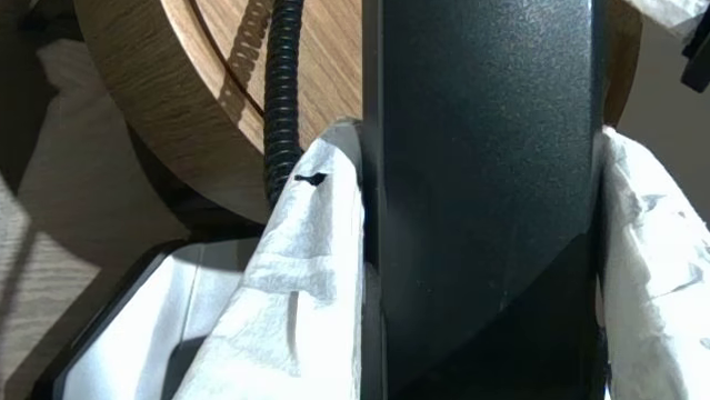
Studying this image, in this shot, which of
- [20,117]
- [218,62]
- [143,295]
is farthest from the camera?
[20,117]

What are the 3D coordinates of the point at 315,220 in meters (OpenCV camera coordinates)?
(-0.004, 0.002, 0.084)

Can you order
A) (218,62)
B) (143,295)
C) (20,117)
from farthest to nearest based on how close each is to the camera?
(20,117), (143,295), (218,62)

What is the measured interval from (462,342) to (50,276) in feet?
2.95

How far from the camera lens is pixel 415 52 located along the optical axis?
0.09 m

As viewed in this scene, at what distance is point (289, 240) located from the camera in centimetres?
8.1

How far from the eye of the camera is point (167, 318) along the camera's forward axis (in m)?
0.70

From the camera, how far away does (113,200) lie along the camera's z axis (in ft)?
3.10

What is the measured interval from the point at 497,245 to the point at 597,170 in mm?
16

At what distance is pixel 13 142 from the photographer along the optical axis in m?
0.88

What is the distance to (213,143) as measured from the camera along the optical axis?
0.42 m

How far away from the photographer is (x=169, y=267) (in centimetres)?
70.3

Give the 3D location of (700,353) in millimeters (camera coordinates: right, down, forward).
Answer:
(31, 14, 63)

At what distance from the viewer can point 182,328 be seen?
71.1 cm

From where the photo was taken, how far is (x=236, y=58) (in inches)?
15.75

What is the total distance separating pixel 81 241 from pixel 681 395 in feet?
3.08

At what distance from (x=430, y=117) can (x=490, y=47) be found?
0.01m

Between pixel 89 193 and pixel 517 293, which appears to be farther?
pixel 89 193

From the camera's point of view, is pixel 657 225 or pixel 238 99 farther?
pixel 238 99

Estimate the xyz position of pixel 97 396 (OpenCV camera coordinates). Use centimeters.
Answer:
(-23.2, 17.8, 67.5)

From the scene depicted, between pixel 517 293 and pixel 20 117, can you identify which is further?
pixel 20 117
